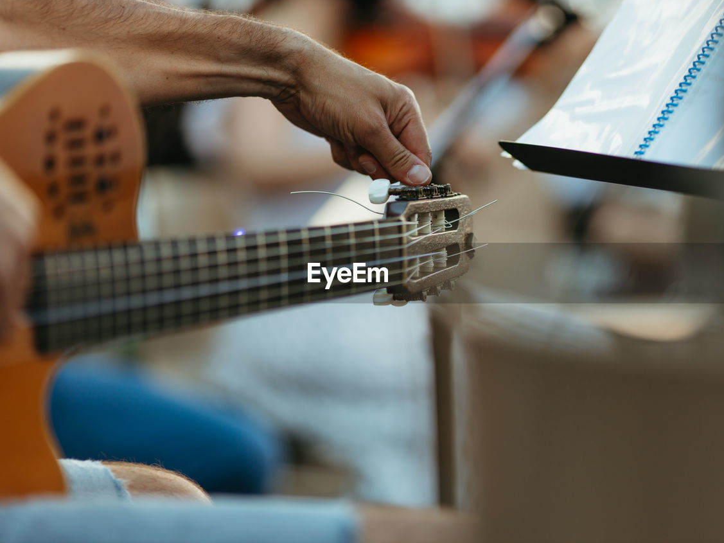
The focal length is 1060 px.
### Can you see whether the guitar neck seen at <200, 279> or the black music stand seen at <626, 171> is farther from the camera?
the black music stand

